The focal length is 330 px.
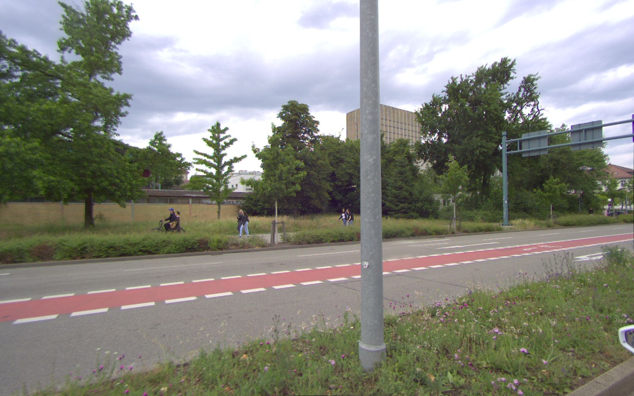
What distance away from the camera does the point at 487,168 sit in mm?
37587

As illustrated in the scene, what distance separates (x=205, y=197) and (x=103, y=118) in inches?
564

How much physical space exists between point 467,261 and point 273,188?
373 inches

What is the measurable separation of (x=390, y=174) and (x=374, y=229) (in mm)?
34322

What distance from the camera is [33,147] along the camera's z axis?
16778mm

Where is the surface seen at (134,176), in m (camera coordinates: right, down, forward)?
(-12.22, -1.51, 21.53)

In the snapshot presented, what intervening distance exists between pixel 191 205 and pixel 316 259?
2680 cm

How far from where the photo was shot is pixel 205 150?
2544cm

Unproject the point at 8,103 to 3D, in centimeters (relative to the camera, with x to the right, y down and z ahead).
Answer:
(-1545, -463, 1613)

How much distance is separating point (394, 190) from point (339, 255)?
81.7 feet

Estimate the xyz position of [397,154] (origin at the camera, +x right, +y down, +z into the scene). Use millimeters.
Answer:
(10412, -5836, 43272)

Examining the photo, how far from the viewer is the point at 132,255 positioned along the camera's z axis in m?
12.7

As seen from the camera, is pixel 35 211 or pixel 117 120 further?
pixel 35 211

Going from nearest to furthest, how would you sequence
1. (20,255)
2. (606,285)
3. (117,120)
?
(606,285), (20,255), (117,120)

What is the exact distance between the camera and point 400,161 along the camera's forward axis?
3629 cm

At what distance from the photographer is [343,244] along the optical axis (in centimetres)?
1638

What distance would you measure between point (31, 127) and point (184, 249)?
12724 mm

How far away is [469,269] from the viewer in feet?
28.2

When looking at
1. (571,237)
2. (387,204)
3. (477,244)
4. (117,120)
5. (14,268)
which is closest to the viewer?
(14,268)

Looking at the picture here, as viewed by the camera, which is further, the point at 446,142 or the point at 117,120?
the point at 446,142

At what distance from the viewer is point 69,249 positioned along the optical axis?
12045mm

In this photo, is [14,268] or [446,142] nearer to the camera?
[14,268]

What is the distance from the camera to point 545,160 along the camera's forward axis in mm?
44072
